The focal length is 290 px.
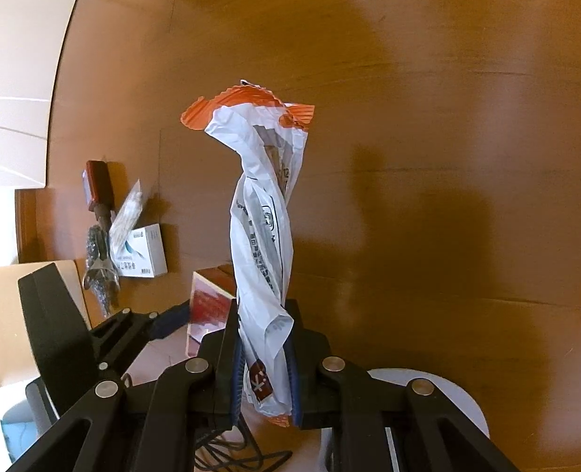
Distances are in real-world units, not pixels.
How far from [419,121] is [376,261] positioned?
8.9cm

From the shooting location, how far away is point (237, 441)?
25.4cm

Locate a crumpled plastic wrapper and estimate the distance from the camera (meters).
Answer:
[263, 233], 0.091 meters

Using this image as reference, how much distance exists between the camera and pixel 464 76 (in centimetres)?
13.0

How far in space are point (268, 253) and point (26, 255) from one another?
3.695 ft

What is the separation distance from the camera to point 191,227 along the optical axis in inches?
10.19

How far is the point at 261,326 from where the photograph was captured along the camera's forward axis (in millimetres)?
85

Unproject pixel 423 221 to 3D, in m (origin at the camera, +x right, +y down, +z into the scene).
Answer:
(0.078, -0.008, 0.157)

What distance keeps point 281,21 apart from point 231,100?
6.31 inches

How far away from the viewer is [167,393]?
59mm

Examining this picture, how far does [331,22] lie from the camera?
6.62 inches

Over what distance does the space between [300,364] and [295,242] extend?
130 mm

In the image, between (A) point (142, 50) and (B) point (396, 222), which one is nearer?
(B) point (396, 222)

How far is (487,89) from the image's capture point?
0.125 m

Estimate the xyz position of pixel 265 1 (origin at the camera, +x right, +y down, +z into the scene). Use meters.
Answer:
(-0.016, -0.207, 0.193)

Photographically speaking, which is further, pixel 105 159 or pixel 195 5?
pixel 105 159

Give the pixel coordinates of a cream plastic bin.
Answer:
(5,318)

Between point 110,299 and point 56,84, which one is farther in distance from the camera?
point 56,84

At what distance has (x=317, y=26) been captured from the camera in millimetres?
174
